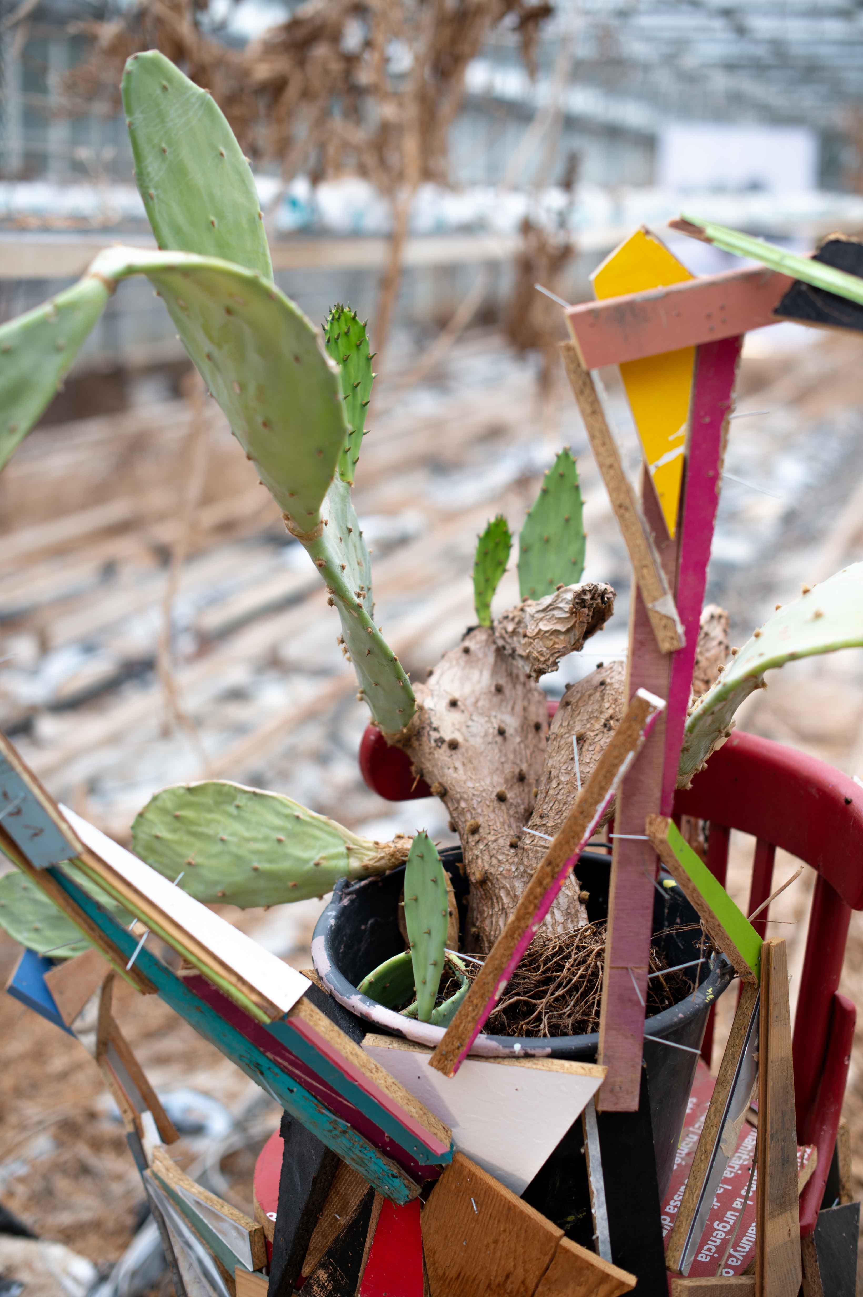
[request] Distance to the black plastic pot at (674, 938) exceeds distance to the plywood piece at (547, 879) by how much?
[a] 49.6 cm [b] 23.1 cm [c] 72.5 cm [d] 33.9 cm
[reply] [b]
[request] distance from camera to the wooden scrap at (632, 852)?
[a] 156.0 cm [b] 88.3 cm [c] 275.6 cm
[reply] [b]
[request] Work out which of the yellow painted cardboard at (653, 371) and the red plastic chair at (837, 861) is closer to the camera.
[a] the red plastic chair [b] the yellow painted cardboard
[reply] [b]
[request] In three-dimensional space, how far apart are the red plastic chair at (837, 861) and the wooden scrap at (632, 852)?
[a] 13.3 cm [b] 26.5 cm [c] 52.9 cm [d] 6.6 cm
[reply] [b]
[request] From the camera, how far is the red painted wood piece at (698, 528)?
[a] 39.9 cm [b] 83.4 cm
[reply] [b]
